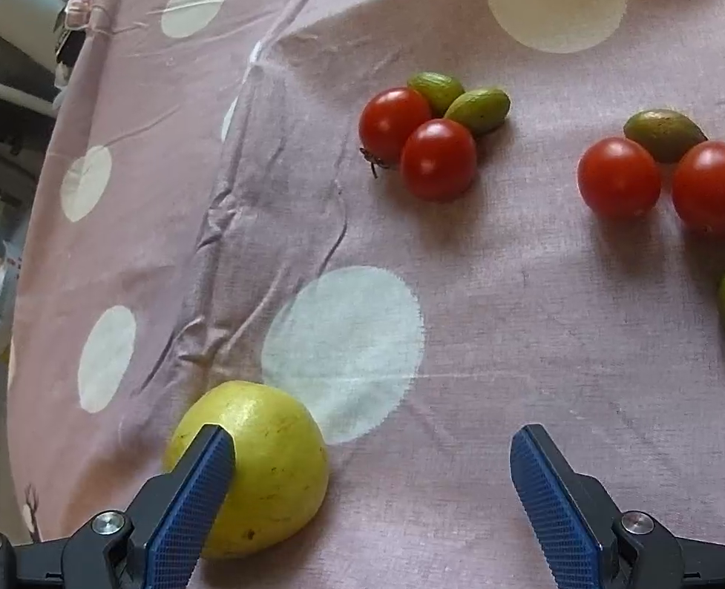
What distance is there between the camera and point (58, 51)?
1.810 ft

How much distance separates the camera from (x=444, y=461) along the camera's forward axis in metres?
0.138

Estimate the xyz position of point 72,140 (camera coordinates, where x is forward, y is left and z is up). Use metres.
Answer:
(0.346, 0.269, 0.144)

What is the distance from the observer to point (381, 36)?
0.671 ft

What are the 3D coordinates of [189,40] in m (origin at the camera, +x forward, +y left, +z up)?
(0.335, 0.151, 0.222)

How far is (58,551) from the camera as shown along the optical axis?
0.209 ft

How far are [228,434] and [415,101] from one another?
5.57 inches

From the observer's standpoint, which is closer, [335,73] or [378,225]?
[378,225]

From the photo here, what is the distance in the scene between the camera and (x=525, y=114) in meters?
0.170

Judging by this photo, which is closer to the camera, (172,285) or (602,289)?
(602,289)

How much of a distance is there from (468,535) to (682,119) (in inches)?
6.01

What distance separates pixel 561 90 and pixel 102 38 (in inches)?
16.95

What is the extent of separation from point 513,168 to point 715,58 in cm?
10.2

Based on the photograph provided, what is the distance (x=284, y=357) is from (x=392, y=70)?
144mm

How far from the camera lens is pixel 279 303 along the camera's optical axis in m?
0.188

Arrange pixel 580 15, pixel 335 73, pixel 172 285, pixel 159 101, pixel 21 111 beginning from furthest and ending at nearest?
pixel 21 111, pixel 159 101, pixel 172 285, pixel 335 73, pixel 580 15

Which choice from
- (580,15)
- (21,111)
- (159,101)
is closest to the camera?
(580,15)

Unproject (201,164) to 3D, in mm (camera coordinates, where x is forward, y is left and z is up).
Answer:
(273, 103, 84)

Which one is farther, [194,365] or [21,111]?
[21,111]

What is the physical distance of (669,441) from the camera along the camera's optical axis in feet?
0.342

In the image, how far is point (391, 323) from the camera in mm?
168

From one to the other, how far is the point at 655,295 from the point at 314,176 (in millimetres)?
150

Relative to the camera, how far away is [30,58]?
0.802 metres
